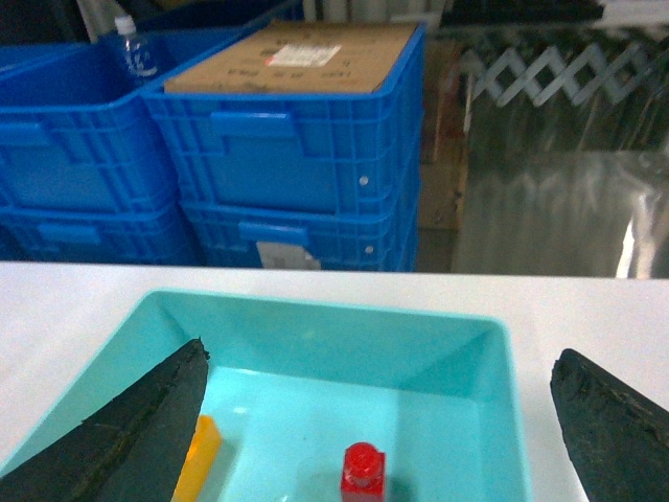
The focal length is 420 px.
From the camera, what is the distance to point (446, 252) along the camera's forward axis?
3.339 ft

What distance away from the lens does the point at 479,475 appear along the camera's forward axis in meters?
0.32

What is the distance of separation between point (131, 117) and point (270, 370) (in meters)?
0.37

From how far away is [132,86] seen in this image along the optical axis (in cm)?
81.2

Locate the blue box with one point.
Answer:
[325, 305]

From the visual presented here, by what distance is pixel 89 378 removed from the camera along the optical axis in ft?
1.02

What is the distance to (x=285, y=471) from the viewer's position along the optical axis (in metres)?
0.34

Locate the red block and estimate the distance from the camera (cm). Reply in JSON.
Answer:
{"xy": [363, 474], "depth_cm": 27.8}

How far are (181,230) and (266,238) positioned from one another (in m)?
0.15

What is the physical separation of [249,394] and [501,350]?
23.3 cm

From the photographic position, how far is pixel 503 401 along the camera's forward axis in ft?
0.94

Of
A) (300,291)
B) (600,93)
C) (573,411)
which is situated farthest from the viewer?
(600,93)

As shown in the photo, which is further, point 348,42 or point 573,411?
point 348,42

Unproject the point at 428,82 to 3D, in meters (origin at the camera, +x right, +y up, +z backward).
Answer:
(0.178, 0.368, -0.854)

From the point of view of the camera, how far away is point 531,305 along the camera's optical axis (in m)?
0.47

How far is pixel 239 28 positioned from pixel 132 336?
70.4 centimetres

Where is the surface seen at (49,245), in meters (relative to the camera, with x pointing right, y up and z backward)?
(-0.476, 0.026, -0.678)

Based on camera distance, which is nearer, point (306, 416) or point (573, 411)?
point (573, 411)

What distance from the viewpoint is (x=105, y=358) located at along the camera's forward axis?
32.6cm
